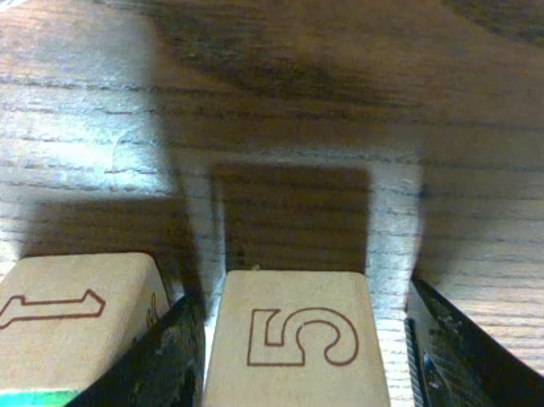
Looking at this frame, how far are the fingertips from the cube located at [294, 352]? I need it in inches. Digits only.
0.9
